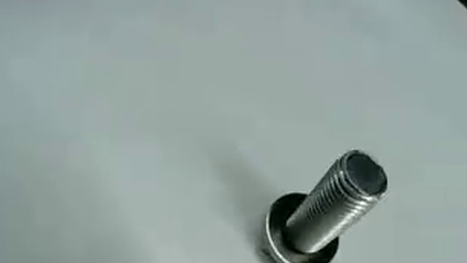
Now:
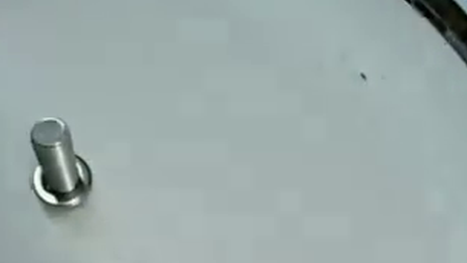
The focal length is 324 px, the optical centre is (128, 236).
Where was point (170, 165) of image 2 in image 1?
[395, 225]
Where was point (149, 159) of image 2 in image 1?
[376, 215]
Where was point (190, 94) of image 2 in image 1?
[395, 137]
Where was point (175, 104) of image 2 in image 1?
[386, 147]
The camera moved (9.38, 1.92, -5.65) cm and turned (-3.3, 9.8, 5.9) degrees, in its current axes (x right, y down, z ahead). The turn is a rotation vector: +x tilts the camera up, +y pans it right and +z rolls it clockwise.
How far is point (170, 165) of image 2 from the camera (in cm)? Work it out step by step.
Same point in image 1: (395, 225)
Lens distortion: too large to triangulate
Estimated depth ~ 21.4 cm
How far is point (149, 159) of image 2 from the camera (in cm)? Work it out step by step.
Same point in image 1: (376, 215)
Lens distortion: too large to triangulate
Estimated depth ~ 21.5 cm
